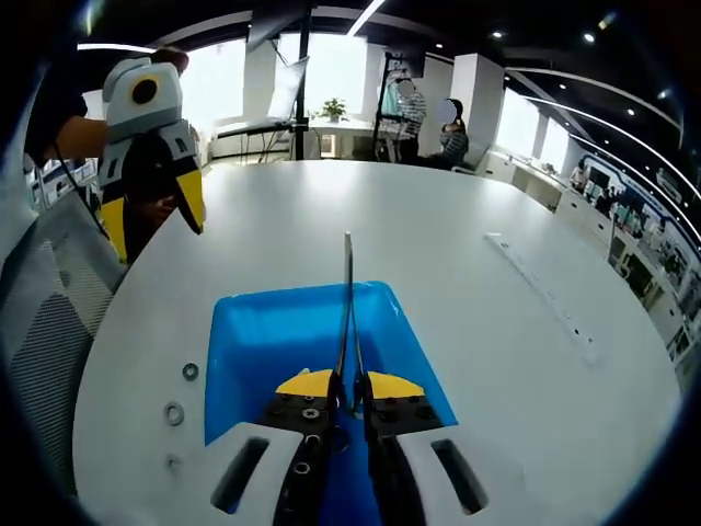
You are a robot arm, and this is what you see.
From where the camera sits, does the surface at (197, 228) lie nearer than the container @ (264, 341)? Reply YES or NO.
YES
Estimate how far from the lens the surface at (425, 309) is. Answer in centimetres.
21.9 centimetres
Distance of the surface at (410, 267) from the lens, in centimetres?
27.0 centimetres
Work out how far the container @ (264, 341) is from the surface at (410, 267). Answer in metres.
0.183 metres
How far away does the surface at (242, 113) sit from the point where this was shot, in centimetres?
294.3 centimetres
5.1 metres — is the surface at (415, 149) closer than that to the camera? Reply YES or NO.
YES
